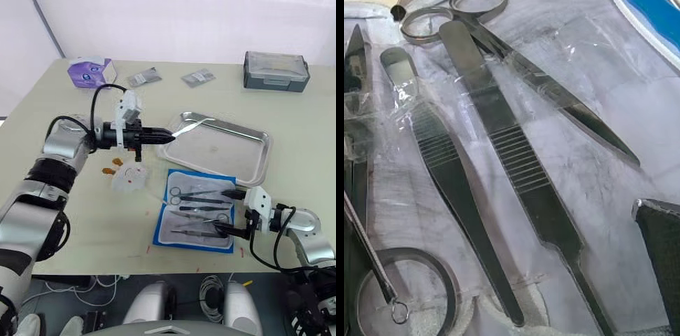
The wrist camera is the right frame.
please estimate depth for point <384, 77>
14.1cm
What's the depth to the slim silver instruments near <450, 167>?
11.5cm
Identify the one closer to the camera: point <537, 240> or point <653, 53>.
point <537, 240>
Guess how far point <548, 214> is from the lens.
10.9cm
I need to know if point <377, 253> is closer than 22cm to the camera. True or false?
true
